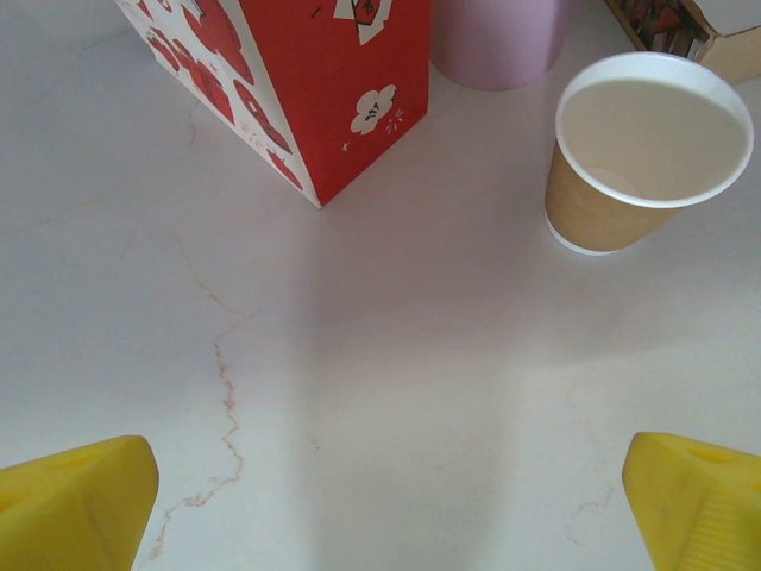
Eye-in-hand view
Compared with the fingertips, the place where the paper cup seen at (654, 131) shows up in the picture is higher.
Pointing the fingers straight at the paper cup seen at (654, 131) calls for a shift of 14.8 centimetres right and 3.7 centimetres up.
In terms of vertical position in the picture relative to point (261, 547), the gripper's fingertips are further up.
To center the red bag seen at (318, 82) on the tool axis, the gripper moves 3.5 centimetres left and 6.2 centimetres up.
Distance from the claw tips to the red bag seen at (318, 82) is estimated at 19.7 centimetres.
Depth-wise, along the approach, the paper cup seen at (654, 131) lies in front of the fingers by 20.0 centimetres.
